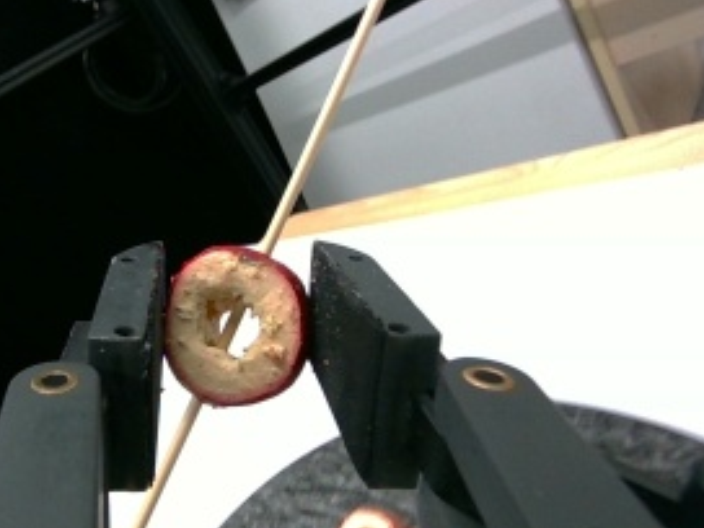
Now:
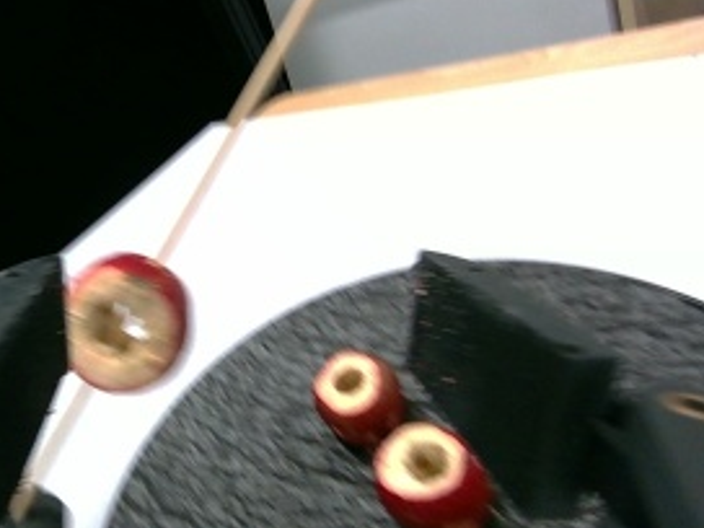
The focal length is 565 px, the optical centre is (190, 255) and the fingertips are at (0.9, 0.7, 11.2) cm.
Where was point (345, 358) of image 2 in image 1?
[361, 516]
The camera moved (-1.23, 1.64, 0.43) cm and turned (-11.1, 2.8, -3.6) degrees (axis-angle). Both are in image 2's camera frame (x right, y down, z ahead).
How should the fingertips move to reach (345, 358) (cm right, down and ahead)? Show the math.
In image 1: (361, 516)
Lens distortion: small
Corrected for the turn = (361, 516) rotated by (11.1, -2.8, 3.6) degrees = (309, 399)
Shift in y = 399 − 358 = 41 px
Pixels from centre = 399 − 255 = 144 px
Depth = (focal length × move down − pixels from centre × move ahead) ÷ shift = (565 × 1.64 − 144 × 0.43) ÷ 41 = (926.6 − 61.92) ÷ 41 = 864.68 ÷ 41 = 21.1 cm
Right of the camera = (x − centre x) × depth ÷ focal length = (345 − 190) × 21.1 ÷ 565 = 5.8 cm
Down from the camera = (y − centre y) × depth ÷ focal length = (358 − 255) × 21.1 ÷ 565 = 3.8 cm
From the fingertips = (right, down, depth) − fingertips = (5.8, 3.8, 21.1) − (0.9, 0.7, 11.2) = (4.9, 3.1, 9.9) cm
Would closing now pinch that exact spot? no
